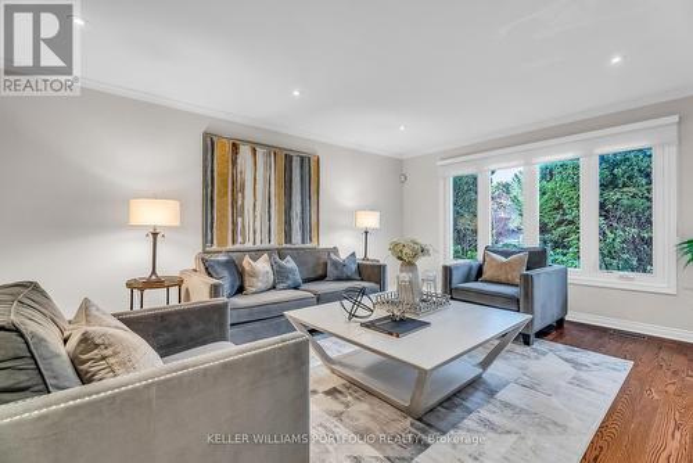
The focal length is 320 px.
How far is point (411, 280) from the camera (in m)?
2.352
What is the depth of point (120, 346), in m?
0.950
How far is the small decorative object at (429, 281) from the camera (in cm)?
258.6
